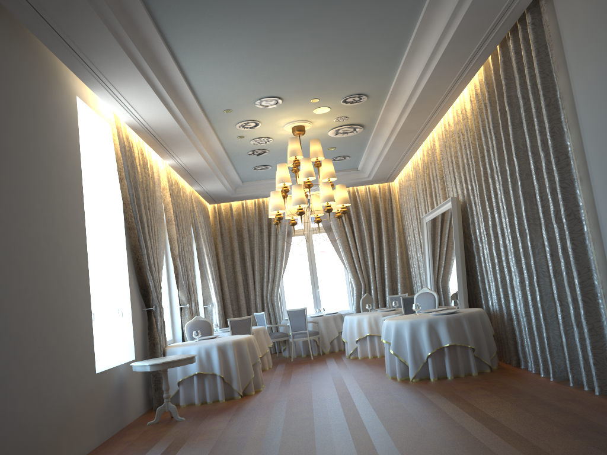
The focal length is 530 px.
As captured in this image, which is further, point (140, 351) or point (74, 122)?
point (140, 351)

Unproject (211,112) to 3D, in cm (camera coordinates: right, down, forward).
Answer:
(-142, -179, 814)

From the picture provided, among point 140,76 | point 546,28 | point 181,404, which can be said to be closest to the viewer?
point 546,28

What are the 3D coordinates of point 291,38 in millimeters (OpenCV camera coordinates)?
(-142, -2213, 6143)

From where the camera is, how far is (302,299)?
20.5 metres

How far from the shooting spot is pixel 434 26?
20.1ft

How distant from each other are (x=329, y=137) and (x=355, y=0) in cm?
472

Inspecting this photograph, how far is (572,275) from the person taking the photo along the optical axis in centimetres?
560

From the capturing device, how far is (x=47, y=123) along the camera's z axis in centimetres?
548

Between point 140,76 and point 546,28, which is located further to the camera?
point 140,76

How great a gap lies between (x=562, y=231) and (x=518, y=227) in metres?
0.97

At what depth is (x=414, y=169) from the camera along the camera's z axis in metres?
11.9

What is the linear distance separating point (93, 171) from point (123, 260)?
139cm

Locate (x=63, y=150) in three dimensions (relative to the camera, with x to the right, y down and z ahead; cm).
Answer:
(-264, -85, 579)

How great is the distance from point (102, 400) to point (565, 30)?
6369 mm

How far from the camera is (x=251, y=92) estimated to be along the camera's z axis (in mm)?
7561

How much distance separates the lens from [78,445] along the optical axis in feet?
17.3

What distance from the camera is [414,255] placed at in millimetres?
12854

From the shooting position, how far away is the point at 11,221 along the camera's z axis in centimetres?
454

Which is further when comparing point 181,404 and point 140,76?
point 181,404

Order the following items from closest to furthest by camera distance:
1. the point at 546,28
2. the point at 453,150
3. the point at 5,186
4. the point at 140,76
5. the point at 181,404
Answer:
the point at 5,186
the point at 546,28
the point at 140,76
the point at 181,404
the point at 453,150

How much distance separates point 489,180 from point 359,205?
21.7 ft

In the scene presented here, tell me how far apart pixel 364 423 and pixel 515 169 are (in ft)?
12.2
